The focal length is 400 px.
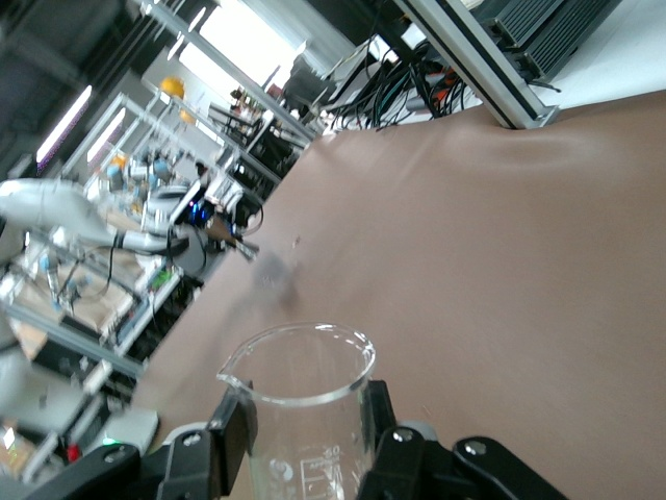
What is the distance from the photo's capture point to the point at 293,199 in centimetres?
130.3

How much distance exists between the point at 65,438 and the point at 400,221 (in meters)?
0.889

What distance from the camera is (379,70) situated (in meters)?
1.258

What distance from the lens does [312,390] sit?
6.71 inches

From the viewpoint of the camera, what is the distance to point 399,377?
1.478 feet

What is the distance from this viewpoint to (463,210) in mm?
540

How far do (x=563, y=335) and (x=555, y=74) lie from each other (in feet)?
1.432

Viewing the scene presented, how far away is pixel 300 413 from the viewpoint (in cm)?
13.1

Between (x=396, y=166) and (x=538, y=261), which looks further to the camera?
(x=396, y=166)

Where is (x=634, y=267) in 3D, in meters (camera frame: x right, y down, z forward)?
(0.237, 0.012, 0.316)

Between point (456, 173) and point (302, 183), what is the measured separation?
0.782 m

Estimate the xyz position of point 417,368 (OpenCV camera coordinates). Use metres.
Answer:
(0.089, 0.126, 0.436)

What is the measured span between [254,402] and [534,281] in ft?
1.084

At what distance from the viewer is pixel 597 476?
25.7 centimetres

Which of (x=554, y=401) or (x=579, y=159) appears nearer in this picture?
(x=554, y=401)

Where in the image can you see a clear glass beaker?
(303, 400)

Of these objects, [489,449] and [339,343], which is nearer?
[489,449]

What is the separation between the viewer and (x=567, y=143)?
45.4 centimetres
